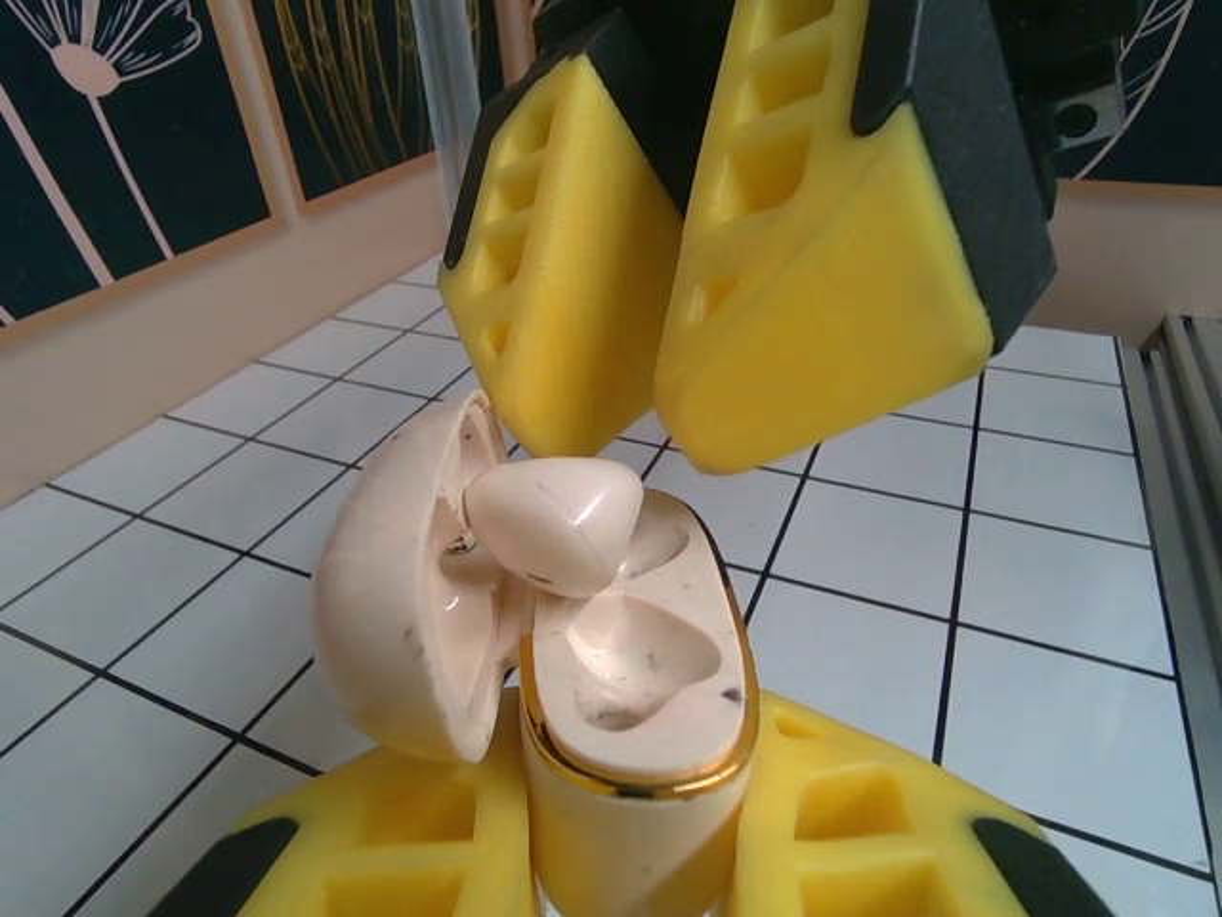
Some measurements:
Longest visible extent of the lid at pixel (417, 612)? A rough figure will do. Around 4 centimetres long.
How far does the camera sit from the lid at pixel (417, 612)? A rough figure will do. Maybe 6 centimetres.
